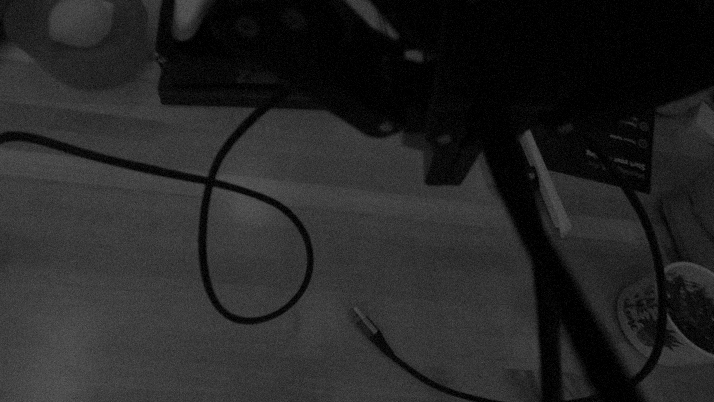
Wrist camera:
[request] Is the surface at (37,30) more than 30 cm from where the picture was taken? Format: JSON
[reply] {"answer": true}
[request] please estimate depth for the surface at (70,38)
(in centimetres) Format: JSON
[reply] {"answer_cm": 36.6}
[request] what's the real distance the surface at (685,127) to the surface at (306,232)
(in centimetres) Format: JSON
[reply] {"answer_cm": 48.2}
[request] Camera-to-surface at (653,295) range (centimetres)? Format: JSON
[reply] {"answer_cm": 35.5}
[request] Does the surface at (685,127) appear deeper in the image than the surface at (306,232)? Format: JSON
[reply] {"answer": true}
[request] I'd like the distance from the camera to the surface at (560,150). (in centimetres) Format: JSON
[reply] {"answer_cm": 45.6}
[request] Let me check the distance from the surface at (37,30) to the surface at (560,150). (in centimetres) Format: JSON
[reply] {"answer_cm": 53.4}
